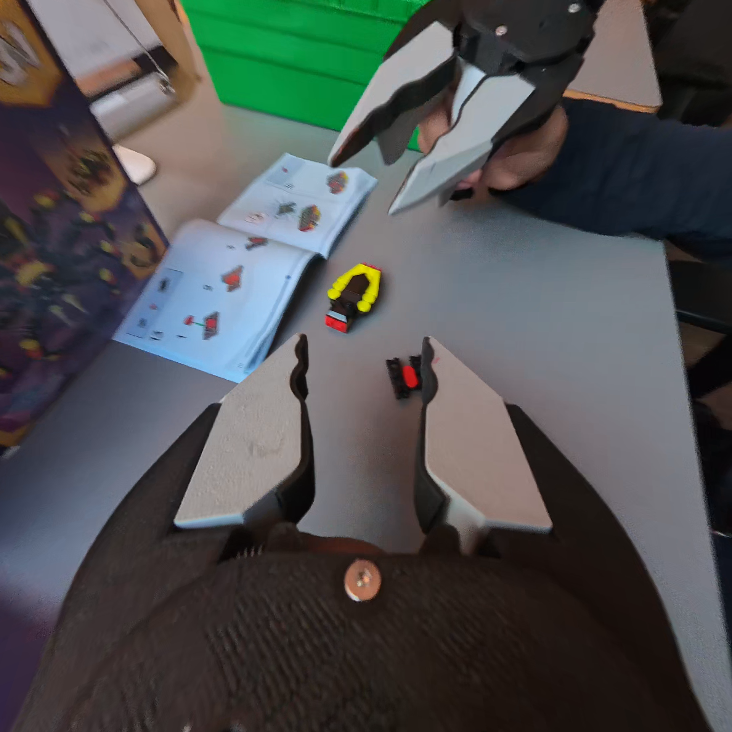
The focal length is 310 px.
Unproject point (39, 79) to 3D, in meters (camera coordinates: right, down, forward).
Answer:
(-0.144, -0.126, 0.135)

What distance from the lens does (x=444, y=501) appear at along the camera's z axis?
6.8 centimetres

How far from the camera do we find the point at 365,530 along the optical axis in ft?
0.521

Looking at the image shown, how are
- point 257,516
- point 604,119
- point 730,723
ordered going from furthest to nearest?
1. point 604,119
2. point 730,723
3. point 257,516

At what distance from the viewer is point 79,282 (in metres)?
0.176

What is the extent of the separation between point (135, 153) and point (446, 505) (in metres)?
0.427

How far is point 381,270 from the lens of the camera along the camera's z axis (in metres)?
0.255

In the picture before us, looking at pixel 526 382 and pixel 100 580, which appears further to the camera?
pixel 526 382

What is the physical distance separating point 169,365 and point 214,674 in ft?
0.644

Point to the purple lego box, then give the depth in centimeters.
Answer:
(59, 237), 15.9 centimeters

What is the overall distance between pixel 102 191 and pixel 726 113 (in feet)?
4.174

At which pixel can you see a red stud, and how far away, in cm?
(411, 377), 19.8 cm

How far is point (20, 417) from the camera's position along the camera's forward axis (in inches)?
6.57

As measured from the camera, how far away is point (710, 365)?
40.6cm

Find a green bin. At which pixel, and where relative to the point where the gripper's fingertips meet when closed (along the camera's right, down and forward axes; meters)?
[301, 59], offset (-0.066, -0.300, 0.163)

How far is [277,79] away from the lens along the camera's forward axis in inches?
13.35

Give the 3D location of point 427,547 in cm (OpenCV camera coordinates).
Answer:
(1.2, 3.4, 5.8)

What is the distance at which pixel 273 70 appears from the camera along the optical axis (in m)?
0.333

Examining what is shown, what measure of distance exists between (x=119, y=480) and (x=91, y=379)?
7.1 centimetres

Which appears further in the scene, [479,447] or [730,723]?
[730,723]

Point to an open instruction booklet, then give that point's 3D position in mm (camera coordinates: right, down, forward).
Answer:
[237, 285], at (-89, -56, 214)
